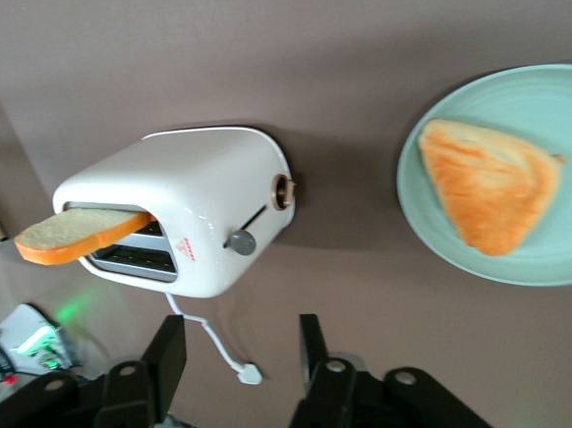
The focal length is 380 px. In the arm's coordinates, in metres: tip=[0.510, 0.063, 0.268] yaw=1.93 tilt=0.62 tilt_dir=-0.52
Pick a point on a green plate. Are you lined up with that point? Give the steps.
Green plate: at (540, 104)
Where the gripper would land if lowered vertically: (391, 128)
Offset right in the picture ≈ 0.109 m
Offset up in the picture ≈ 0.038 m
Picture right, in the arm's axes = (cos(yaw), sin(yaw)) = (cos(1.93), sin(1.93)) = (-0.352, 0.936)
Picture up, in the arm's axes = (-sin(yaw), cos(yaw)) = (-0.936, -0.352)
Move = offset right × picture right + offset up × picture up = 0.109 × (-0.352, 0.936) + 0.038 × (-0.936, -0.352) = (-0.074, 0.089) m
Goal = tip + move = (0.510, 0.063) + (-0.074, 0.089) = (0.436, 0.152) m
Distance to move = √((-0.074)² + 0.089²) = 0.116 m
Lined up (within 0.02 m)? 0.116 ≥ 0.02, so no
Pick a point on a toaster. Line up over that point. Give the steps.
Toaster: at (195, 192)
Where the gripper would land if lowered vertically: (391, 128)
Offset right in the picture ≈ -0.126 m
Offset up in the picture ≈ -0.031 m
Picture right, in the arm's axes = (cos(yaw), sin(yaw)) = (cos(1.93), sin(1.93)) = (-0.352, 0.936)
Picture up, in the arm's axes = (-sin(yaw), cos(yaw)) = (-0.936, -0.352)
Move = offset right × picture right + offset up × picture up = -0.126 × (-0.352, 0.936) + (-0.031) × (-0.936, -0.352) = (0.073, -0.107) m
Goal = tip + move = (0.510, 0.063) + (0.073, -0.107) = (0.583, -0.044) m
Distance to move = √(0.073² + (-0.107)²) = 0.130 m
Lined up before moving (within 0.02 m)? 0.130 ≥ 0.02, so no
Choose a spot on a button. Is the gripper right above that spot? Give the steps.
Button: at (240, 242)
Where the gripper would land if lowered vertically: (391, 128)
Offset right in the picture ≈ -0.083 m
Offset up in the picture ≈ -0.067 m
Picture right, in the arm's axes = (cos(yaw), sin(yaw)) = (cos(1.93), sin(1.93)) = (-0.352, 0.936)
Picture up, in the arm's axes = (-sin(yaw), cos(yaw)) = (-0.936, -0.352)
Move = offset right × picture right + offset up × picture up = -0.083 × (-0.352, 0.936) + (-0.067) × (-0.936, -0.352) = (0.092, -0.054) m
Goal = tip + move = (0.510, 0.063) + (0.092, -0.054) = (0.602, 0.009) m
Distance to move = √(0.092² + (-0.054)²) = 0.107 m
Lined up (within 0.02 m)? 0.107 ≥ 0.02, so no
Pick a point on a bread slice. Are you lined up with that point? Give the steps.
Bread slice: at (83, 232)
Where the gripper would land if lowered vertically: (391, 128)
Offset right in the picture ≈ -0.211 m
Offset up in the picture ≈ -0.064 m
Picture right, in the arm's axes = (cos(yaw), sin(yaw)) = (cos(1.93), sin(1.93)) = (-0.352, 0.936)
Picture up, in the arm's axes = (-sin(yaw), cos(yaw)) = (-0.936, -0.352)
Move = offset right × picture right + offset up × picture up = -0.211 × (-0.352, 0.936) + (-0.064) × (-0.936, -0.352) = (0.134, -0.175) m
Goal = tip + move = (0.510, 0.063) + (0.134, -0.175) = (0.644, -0.112) m
Distance to move = √(0.134² + (-0.175)²) = 0.220 m
Lined up (within 0.02 m)? 0.220 ≥ 0.02, so no
